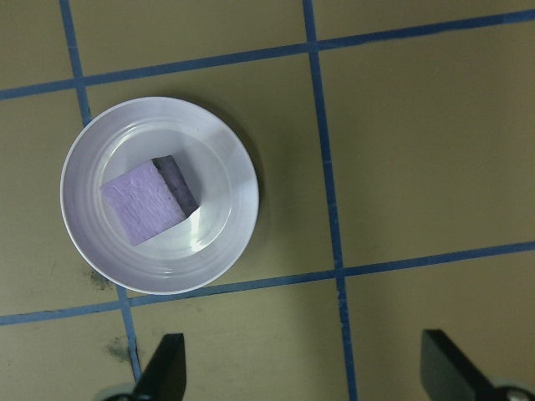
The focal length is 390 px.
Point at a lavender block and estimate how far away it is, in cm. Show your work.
Location: (151, 200)
Edges: (117, 216), (184, 181)
Size in the image = sqrt((184 - 117)^2 + (216 - 181)^2) = 76 px
True size ≈ 7.4 cm
Distance = focal length * true size / size in the image = 390 * 7.4 / 76 = 38.0 cm
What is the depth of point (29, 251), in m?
0.42
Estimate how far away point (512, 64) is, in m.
0.39
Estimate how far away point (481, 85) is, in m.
0.40
